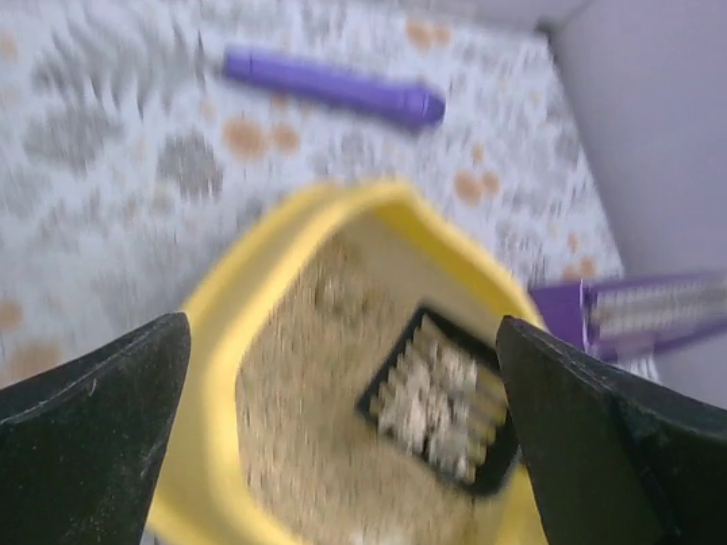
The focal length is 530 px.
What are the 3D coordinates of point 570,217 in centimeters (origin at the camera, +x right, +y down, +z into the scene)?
(26.9, -7.2, 69.3)

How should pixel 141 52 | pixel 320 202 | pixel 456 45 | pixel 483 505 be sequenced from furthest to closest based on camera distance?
pixel 456 45 > pixel 483 505 > pixel 141 52 > pixel 320 202

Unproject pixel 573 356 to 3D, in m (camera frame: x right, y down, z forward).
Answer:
(0.044, 0.017, 0.111)

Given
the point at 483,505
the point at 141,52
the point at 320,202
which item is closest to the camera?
the point at 320,202

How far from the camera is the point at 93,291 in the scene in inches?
14.87

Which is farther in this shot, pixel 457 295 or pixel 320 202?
pixel 457 295

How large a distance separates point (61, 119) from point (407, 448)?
0.355 metres

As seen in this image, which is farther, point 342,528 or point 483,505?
point 483,505

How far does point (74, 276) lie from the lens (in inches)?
14.72

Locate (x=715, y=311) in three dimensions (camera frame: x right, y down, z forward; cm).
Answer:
(30.3, 3.4, 46.0)

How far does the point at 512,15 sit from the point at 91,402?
0.820 metres

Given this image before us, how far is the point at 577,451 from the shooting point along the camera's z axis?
100 millimetres

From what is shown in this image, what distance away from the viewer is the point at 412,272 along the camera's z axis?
0.469 meters

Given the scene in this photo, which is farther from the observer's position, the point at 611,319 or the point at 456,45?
the point at 456,45

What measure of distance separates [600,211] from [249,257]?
567mm

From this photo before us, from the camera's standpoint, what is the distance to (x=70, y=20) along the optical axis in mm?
425

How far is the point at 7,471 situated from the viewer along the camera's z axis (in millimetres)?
70

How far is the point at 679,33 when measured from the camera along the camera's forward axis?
2.221 ft

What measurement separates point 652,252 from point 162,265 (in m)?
0.642

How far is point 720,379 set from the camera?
68.0cm

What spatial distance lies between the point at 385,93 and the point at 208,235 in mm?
234

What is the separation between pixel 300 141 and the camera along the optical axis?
1.665 feet

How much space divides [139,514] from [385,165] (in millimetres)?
475
